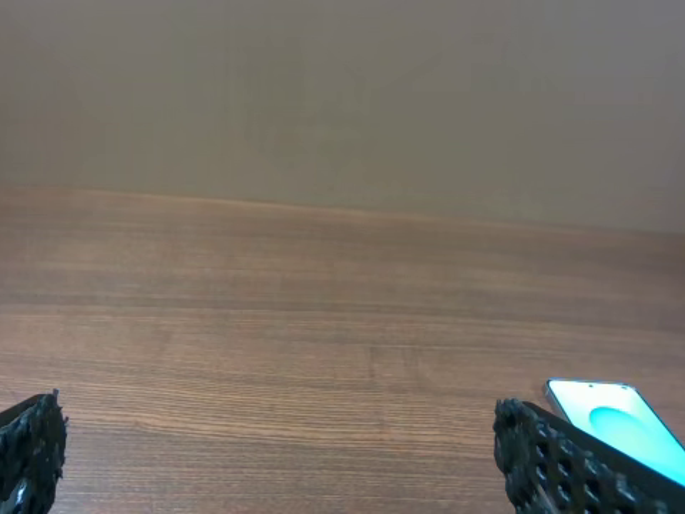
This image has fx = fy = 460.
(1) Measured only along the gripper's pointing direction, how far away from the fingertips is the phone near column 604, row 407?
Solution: roughly 183 mm
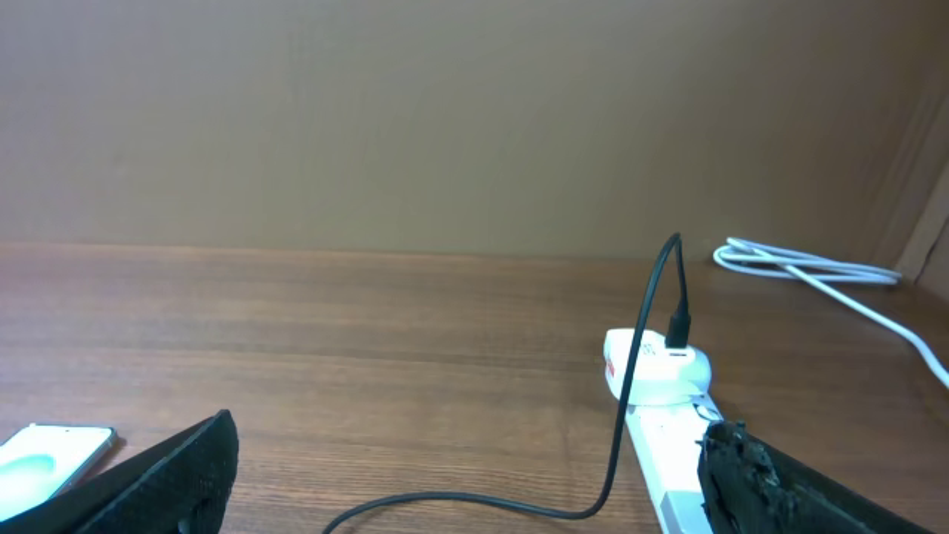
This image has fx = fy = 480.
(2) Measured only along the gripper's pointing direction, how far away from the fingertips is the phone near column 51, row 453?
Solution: roughly 162 mm
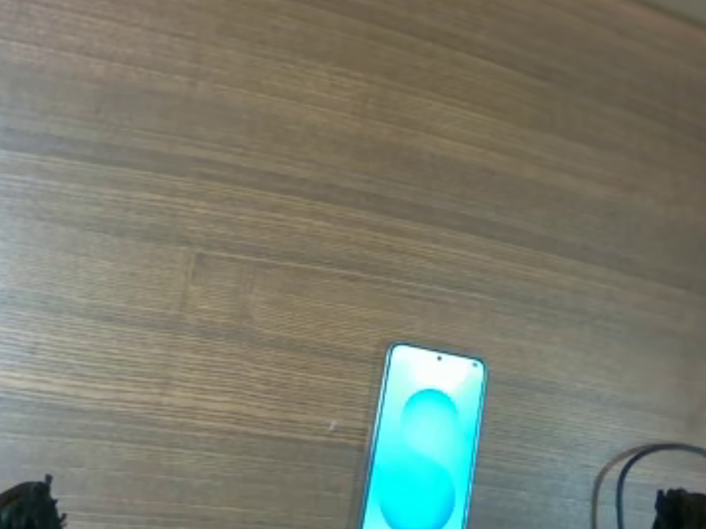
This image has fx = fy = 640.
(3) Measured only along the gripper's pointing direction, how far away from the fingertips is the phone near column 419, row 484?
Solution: roughly 245 mm
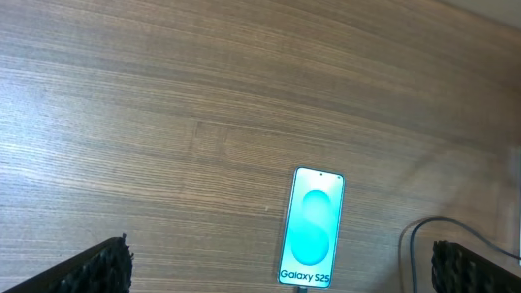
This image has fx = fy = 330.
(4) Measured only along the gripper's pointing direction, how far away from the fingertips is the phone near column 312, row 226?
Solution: roughly 255 mm
